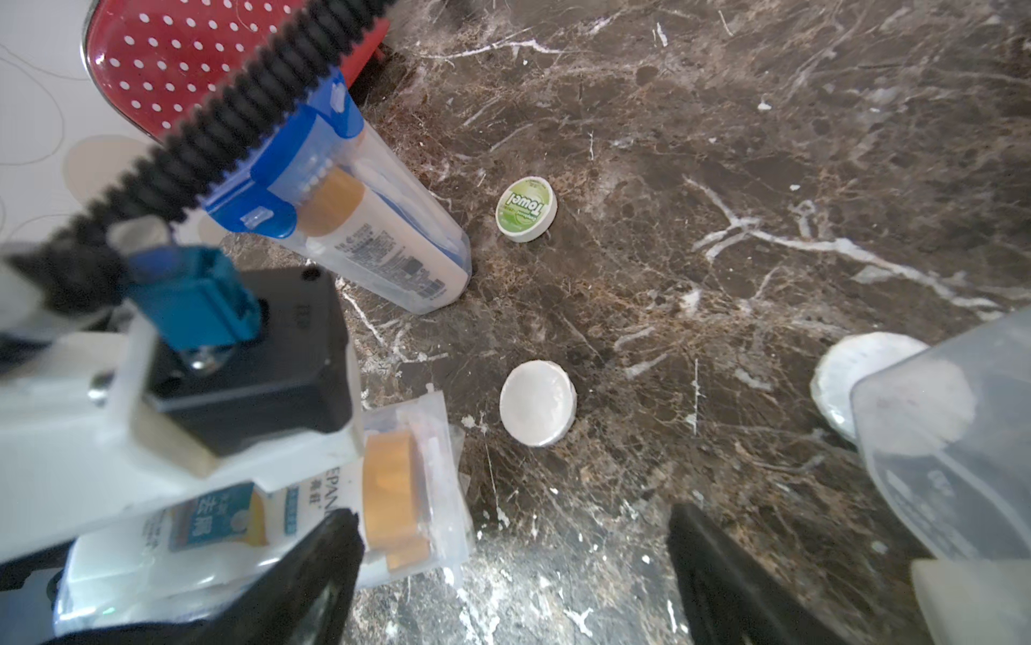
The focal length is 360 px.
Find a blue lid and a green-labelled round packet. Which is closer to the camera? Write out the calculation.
Blue lid: at (252, 202), depth ≈ 15.3 cm
Green-labelled round packet: at (524, 213), depth ≈ 25.7 cm
Depths: 15.3 < 25.7
Answer: blue lid
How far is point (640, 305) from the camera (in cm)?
20.8
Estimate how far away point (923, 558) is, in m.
0.130
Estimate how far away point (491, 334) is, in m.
0.248
